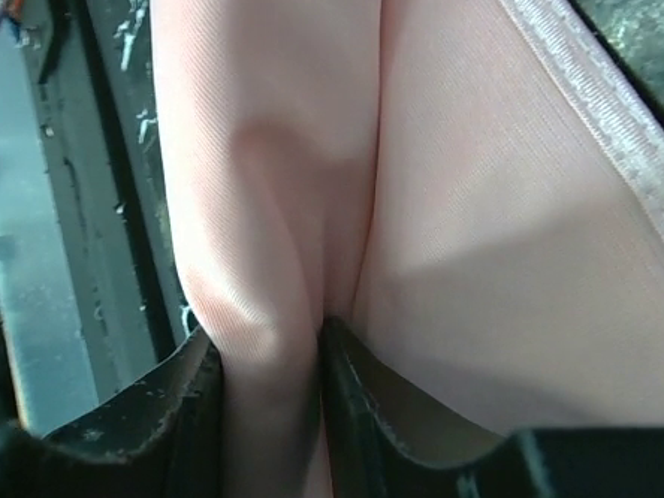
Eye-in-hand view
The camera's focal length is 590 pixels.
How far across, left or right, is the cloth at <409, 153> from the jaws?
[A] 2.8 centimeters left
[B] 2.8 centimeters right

B

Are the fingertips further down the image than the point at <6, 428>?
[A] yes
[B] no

B

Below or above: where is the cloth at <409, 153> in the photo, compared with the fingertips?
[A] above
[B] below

A

